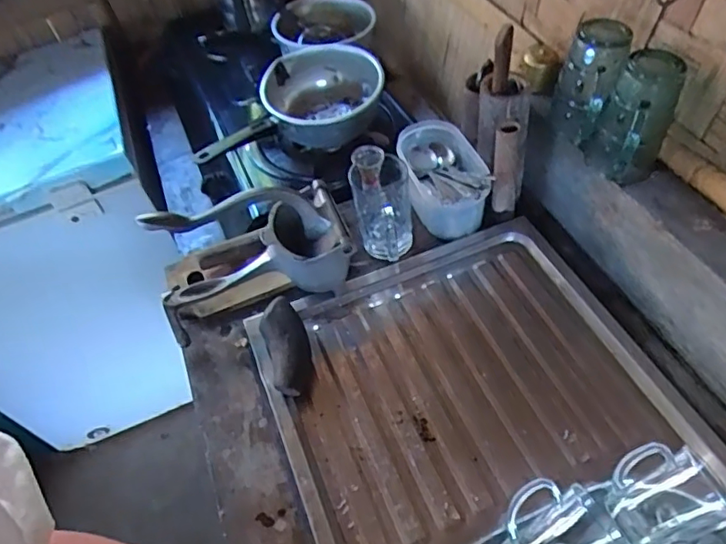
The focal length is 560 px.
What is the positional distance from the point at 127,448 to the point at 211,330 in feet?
3.497

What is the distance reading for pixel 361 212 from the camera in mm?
753

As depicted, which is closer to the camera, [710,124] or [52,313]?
[710,124]

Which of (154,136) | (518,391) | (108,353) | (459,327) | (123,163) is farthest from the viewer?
(108,353)

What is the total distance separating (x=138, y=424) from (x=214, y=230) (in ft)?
2.847

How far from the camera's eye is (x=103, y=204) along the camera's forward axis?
107.2cm

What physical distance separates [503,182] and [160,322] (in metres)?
0.950

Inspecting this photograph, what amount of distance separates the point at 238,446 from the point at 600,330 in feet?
1.413

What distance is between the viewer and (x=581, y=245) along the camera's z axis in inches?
28.75

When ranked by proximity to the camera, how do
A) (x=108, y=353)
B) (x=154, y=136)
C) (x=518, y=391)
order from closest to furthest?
(x=518, y=391) → (x=154, y=136) → (x=108, y=353)

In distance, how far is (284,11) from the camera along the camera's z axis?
1.080m

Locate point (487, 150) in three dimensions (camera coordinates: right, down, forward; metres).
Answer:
(0.159, -0.155, 0.723)

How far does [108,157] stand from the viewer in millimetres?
1023

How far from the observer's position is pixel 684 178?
62.5cm

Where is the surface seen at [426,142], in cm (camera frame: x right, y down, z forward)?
(9.3, -19.0, 82.6)

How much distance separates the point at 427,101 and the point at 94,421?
1202 millimetres

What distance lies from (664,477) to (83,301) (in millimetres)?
1157

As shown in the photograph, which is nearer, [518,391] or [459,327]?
[518,391]

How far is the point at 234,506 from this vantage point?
1.881 ft

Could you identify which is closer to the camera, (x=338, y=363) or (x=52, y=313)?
(x=338, y=363)

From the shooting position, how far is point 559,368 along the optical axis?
64.2cm

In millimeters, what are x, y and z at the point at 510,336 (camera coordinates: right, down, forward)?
(177, 77, 676)

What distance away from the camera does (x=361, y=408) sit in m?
0.632
